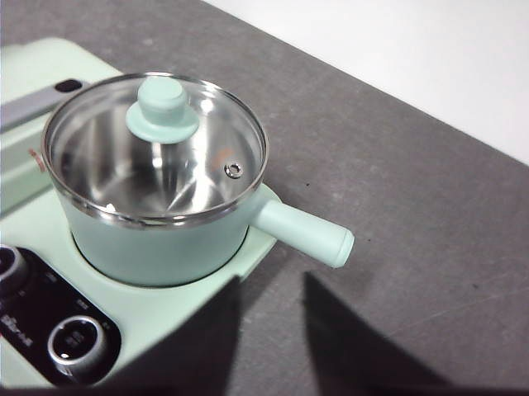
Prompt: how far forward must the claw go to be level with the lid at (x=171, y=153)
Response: 15.2 cm or so.

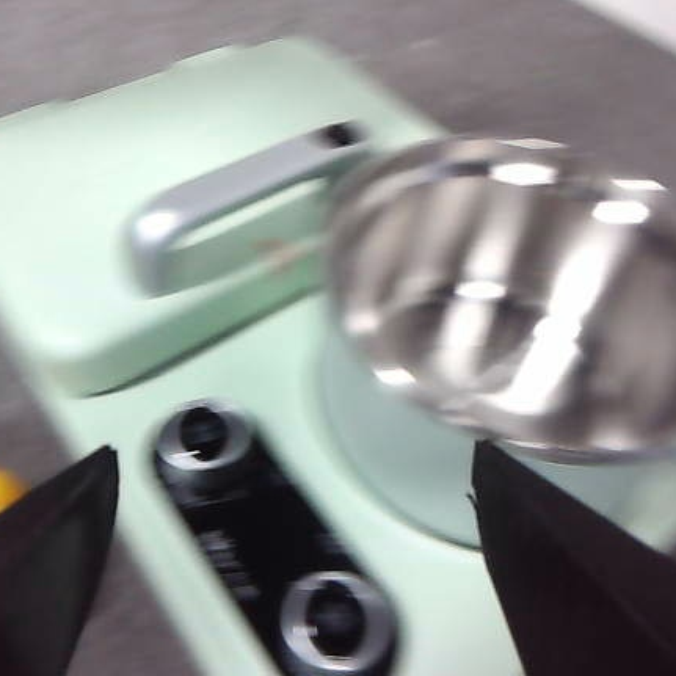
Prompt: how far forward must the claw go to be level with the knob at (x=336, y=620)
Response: 8.6 cm or so.

